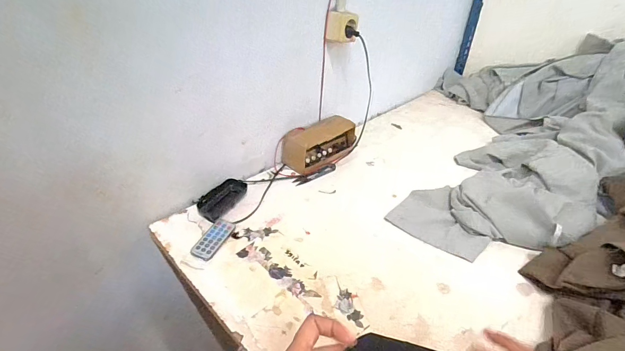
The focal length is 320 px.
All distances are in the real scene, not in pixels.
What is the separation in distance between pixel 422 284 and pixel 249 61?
0.50m

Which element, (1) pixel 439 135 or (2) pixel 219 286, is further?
(1) pixel 439 135

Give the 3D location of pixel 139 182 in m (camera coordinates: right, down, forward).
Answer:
(-0.297, 0.012, 0.559)

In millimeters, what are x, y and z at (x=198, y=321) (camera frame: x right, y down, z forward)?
(-281, 360, 799)

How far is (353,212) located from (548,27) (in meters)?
0.93

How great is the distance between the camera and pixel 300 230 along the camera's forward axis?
1.963 ft

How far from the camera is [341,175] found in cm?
73.9

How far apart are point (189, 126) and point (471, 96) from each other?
88.8cm

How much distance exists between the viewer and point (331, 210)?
25.48 inches

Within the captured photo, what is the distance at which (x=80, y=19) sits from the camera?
0.39 metres

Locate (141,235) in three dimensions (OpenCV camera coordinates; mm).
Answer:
(-324, 113, 616)

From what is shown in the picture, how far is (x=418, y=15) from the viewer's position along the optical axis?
1.02 m

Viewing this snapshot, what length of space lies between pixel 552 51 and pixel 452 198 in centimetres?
75.7

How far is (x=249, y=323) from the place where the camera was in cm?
45.3

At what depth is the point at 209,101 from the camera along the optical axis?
586 mm

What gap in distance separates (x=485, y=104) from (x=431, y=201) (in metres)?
0.54

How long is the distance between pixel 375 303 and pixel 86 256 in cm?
49.6

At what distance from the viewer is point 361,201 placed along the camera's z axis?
2.204 feet

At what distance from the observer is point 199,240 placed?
1.830ft

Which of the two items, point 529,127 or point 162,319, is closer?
point 162,319

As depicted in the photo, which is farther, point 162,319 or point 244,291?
point 162,319

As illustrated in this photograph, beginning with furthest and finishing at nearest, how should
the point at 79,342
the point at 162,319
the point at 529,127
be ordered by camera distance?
1. the point at 529,127
2. the point at 162,319
3. the point at 79,342

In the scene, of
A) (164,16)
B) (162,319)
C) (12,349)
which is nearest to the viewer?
(164,16)
